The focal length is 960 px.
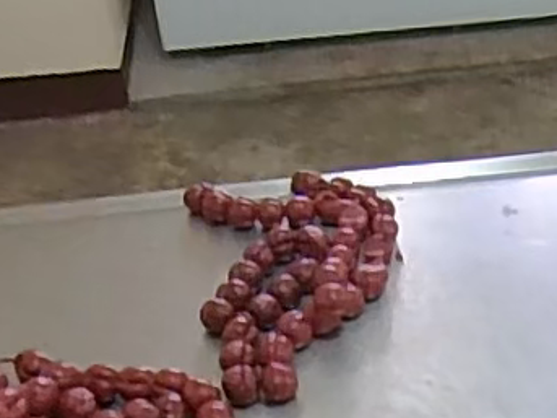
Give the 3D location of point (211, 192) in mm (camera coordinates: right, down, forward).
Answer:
(-76, -19, 1110)

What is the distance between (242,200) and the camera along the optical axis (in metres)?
1.093

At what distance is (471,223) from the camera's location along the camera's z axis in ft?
3.515

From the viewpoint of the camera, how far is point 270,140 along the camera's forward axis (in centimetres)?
266.4

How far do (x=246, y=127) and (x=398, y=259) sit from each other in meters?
1.787

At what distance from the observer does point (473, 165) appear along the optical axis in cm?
130.0

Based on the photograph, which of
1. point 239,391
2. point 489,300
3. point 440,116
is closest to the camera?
point 239,391

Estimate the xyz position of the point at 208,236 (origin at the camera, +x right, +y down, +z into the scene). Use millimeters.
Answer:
(-80, 32, 1111)

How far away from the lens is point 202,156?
2.666 metres

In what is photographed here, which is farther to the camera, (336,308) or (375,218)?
(375,218)

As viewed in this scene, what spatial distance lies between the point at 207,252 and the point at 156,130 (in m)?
1.727

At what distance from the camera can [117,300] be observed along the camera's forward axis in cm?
111.7

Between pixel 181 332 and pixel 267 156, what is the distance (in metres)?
1.539

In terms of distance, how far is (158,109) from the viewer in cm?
286.6

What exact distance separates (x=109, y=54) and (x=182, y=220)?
178.6 cm

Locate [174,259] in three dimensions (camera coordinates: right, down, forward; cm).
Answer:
(-12.0, 5.8, 111.4)

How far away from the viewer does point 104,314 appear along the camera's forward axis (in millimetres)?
1115

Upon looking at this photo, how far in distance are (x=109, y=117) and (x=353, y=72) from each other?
0.733 meters

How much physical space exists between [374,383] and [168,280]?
31.1 cm

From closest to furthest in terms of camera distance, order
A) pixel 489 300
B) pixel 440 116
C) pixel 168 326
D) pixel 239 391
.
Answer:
pixel 239 391
pixel 489 300
pixel 168 326
pixel 440 116

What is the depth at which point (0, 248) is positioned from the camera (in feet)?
3.849

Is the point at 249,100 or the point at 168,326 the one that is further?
the point at 249,100

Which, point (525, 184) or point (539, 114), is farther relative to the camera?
point (539, 114)
